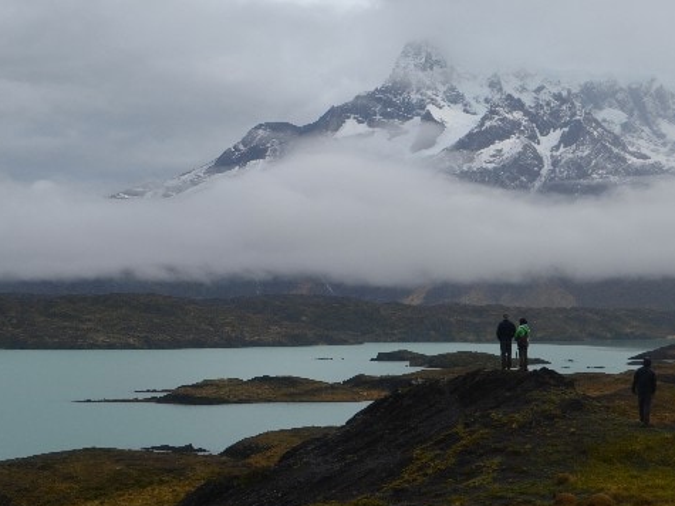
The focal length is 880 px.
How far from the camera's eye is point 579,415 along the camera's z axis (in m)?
49.2

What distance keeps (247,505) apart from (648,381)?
24411mm

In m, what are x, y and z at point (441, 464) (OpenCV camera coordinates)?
(5.40, 11.01, 45.50)

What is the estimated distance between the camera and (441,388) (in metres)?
62.7

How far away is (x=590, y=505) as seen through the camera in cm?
3493

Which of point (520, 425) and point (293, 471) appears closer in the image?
point (520, 425)

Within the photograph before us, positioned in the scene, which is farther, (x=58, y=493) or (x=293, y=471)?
(x=58, y=493)

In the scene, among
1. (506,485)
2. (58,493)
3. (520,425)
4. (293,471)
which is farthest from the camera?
(58,493)

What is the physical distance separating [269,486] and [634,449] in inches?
938

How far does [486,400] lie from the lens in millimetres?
55849

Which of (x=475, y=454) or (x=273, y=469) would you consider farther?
(x=273, y=469)

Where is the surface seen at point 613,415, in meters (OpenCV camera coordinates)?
(16.11, 9.55, 50.51)

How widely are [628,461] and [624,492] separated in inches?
227

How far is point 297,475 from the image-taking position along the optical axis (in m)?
56.3

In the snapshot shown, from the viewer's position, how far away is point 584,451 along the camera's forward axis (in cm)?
4331

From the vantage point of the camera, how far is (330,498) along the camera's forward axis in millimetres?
46941

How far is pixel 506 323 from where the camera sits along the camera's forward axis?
55.1 meters

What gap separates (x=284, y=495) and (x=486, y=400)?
1399 centimetres

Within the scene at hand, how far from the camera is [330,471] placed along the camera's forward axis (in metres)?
54.3

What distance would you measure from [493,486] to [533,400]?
13.7 meters

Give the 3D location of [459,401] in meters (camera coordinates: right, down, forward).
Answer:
(8.12, 9.90, 58.04)

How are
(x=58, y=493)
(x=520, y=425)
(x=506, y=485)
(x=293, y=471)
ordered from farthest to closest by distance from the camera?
1. (x=58, y=493)
2. (x=293, y=471)
3. (x=520, y=425)
4. (x=506, y=485)

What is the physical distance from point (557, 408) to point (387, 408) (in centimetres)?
1702
